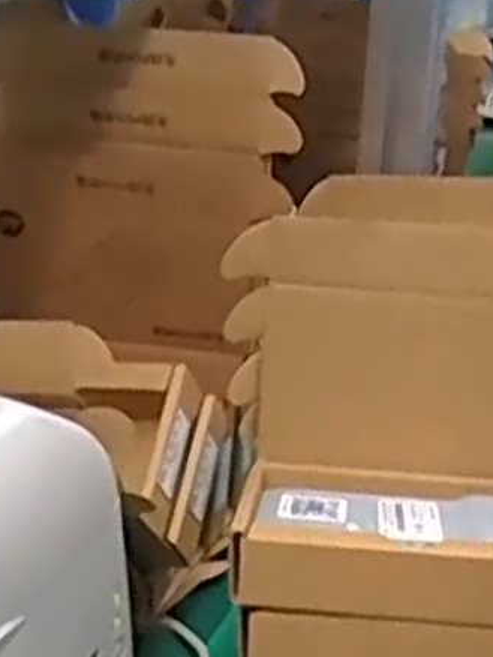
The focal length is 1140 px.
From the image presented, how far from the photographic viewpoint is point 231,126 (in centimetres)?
53.5

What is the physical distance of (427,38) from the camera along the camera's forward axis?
679 mm

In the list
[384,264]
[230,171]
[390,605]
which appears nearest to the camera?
[390,605]

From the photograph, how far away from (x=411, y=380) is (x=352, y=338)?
0.100 feet

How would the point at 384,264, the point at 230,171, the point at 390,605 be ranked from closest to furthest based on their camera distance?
the point at 390,605 → the point at 384,264 → the point at 230,171

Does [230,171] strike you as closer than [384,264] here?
No

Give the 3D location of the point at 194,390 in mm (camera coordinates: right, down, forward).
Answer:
(-24, 29, 538)

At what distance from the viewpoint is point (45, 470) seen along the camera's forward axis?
14.89 inches

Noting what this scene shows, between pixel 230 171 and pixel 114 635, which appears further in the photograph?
pixel 230 171

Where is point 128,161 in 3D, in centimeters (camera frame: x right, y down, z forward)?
(-5.5, -7.8, 52.9)

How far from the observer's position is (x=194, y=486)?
0.53 m

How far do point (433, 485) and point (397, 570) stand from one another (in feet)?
0.24

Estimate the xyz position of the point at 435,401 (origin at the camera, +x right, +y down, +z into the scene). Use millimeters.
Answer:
(79, 30, 472)

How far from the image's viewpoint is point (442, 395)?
471 mm

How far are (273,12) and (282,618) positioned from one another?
78.8 centimetres

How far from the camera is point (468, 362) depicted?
1.532ft

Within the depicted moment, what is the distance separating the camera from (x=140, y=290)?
568 millimetres

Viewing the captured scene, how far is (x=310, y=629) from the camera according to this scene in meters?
0.41

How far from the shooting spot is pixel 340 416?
0.48 m

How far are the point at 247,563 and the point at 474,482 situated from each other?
115 mm

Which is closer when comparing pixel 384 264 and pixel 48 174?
pixel 384 264

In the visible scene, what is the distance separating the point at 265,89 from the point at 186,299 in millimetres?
111

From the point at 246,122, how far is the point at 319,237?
0.10 meters
